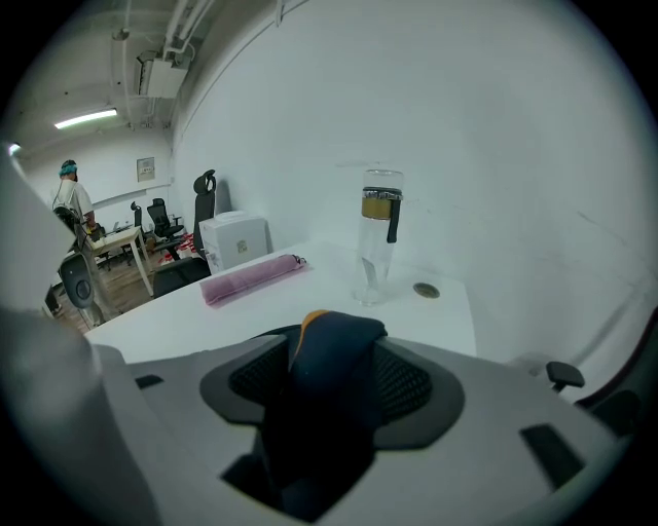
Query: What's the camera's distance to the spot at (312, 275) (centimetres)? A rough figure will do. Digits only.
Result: 40
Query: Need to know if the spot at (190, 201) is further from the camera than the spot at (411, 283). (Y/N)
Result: Y.
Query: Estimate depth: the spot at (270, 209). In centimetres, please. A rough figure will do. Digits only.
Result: 77
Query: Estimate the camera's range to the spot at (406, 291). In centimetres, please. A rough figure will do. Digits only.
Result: 35
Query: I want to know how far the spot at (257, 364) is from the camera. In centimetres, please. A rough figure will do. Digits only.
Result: 7
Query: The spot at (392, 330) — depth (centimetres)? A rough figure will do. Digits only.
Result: 24
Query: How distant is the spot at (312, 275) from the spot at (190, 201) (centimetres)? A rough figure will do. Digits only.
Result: 270
